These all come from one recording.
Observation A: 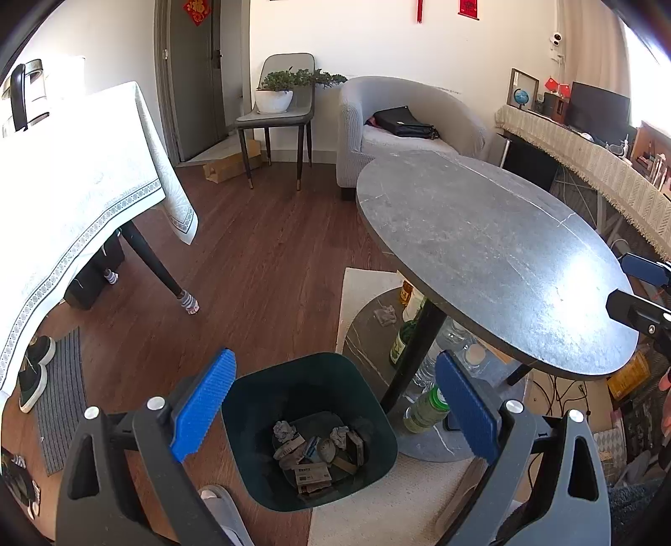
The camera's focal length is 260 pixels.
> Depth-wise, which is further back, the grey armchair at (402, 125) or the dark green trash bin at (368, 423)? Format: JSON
{"answer": "grey armchair"}
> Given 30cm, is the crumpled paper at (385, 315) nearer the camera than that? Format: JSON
{"answer": false}
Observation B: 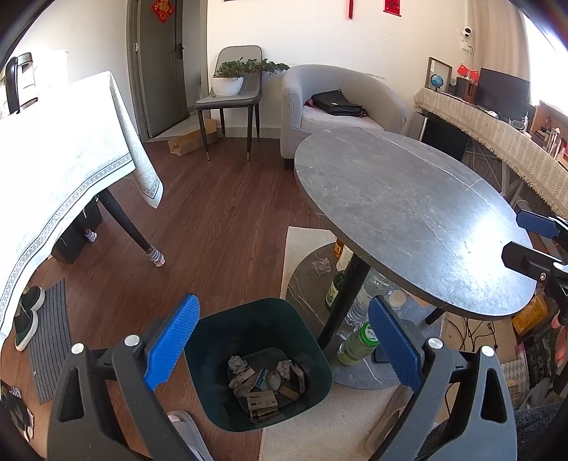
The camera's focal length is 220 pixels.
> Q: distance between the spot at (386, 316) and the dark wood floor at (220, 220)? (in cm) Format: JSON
{"answer_cm": 96.0}
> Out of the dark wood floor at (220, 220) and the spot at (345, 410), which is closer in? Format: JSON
{"answer": "spot at (345, 410)"}
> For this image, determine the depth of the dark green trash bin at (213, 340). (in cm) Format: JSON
{"answer_cm": 42.7}
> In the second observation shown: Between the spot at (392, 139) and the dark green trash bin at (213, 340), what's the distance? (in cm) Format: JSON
{"answer_cm": 61.2}
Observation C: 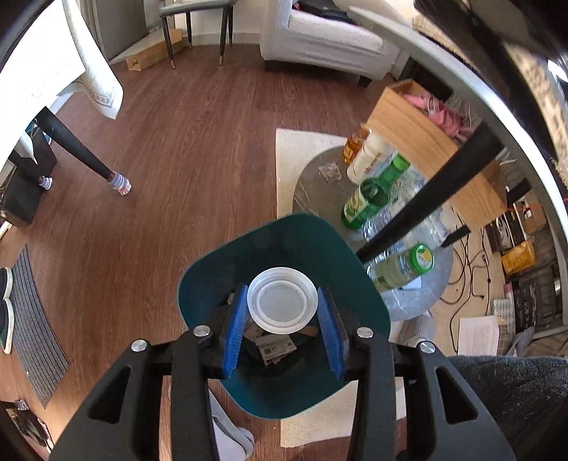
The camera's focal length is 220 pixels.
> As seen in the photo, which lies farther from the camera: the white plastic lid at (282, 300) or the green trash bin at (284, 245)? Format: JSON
{"answer": "green trash bin"}
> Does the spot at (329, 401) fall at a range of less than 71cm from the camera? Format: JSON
{"answer": true}
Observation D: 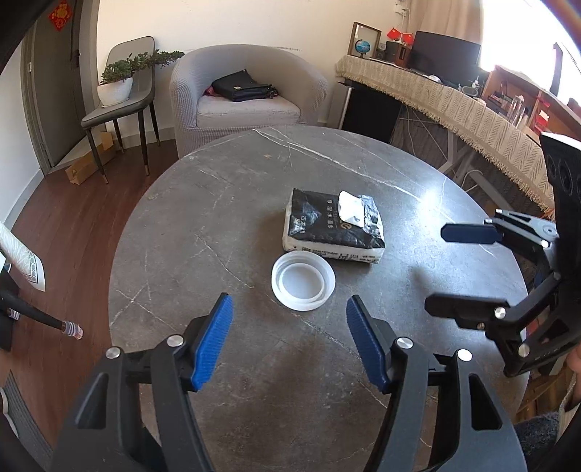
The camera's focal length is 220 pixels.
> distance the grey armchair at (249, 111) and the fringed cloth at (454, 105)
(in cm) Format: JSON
{"answer_cm": 88.9}
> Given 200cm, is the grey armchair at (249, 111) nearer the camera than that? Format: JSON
{"answer": true}
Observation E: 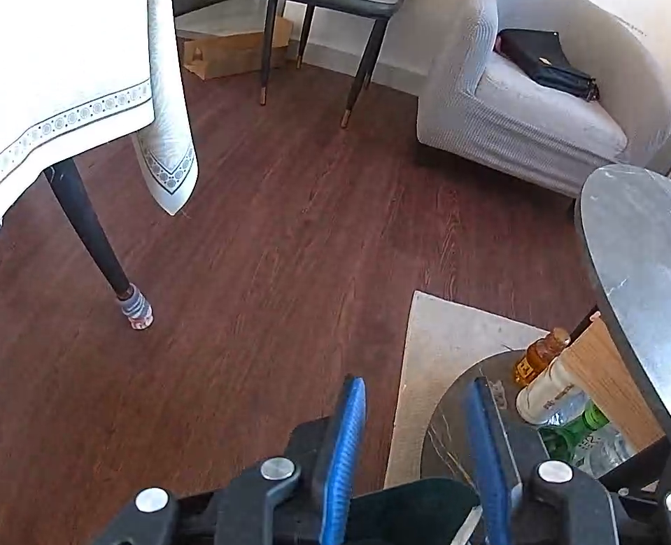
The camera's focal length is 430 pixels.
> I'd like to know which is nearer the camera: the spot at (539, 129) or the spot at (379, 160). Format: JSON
{"answer": "spot at (539, 129)"}
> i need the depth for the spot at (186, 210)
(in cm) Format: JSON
{"answer_cm": 97.8}
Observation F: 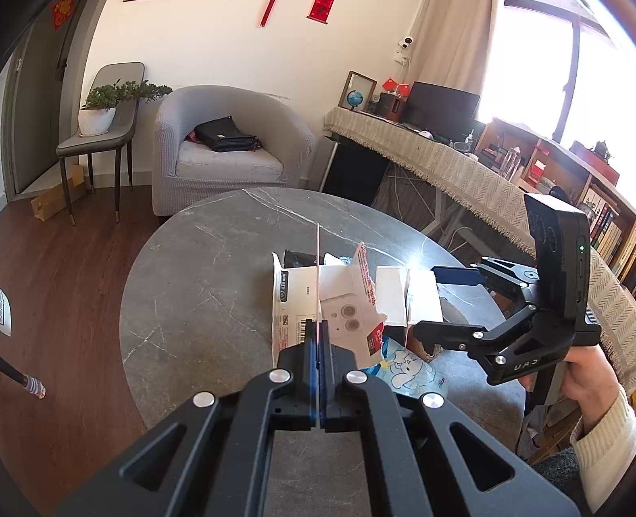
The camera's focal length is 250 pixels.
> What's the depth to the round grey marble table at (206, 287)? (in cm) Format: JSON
{"answer_cm": 19.6}
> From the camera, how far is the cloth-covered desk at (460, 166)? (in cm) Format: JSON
{"answer_cm": 81.9}
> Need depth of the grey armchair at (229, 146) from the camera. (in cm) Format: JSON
{"answer_cm": 103.6}
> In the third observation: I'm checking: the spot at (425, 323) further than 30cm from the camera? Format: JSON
{"answer": true}
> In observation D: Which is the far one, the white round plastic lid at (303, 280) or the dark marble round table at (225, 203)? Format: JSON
{"answer": "dark marble round table"}
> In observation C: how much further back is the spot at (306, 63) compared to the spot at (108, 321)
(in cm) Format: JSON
{"answer_cm": 43.4}
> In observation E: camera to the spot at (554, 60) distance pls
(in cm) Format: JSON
{"answer_cm": 114.5}
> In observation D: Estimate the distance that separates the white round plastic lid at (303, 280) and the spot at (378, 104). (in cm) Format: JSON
{"answer_cm": 161.6}
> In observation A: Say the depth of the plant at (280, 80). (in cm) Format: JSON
{"answer_cm": 101.2}
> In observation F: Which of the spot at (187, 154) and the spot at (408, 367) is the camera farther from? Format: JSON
{"answer": "spot at (187, 154)"}
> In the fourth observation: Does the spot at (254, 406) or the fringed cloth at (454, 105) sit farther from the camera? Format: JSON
{"answer": "fringed cloth at (454, 105)"}
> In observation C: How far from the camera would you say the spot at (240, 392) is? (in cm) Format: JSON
{"answer_cm": 22.2}
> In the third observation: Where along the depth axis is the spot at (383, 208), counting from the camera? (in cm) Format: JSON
{"answer_cm": 38.7}
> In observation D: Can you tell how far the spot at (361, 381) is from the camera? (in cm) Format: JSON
{"answer_cm": 10.7}
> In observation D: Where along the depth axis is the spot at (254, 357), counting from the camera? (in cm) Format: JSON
{"answer_cm": 11.2}
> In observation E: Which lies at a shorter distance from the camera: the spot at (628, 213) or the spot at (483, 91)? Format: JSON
{"answer": "spot at (628, 213)"}
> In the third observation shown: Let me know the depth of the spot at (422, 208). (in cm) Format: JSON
{"answer_cm": 19.3}
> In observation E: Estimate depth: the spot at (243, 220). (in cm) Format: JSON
{"answer_cm": 98.8}
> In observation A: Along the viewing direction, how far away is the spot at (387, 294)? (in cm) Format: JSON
{"answer_cm": 69.4}
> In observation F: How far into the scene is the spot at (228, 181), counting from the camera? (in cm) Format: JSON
{"answer_cm": 96.3}
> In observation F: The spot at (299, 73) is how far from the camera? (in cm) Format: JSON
{"answer_cm": 129.3}
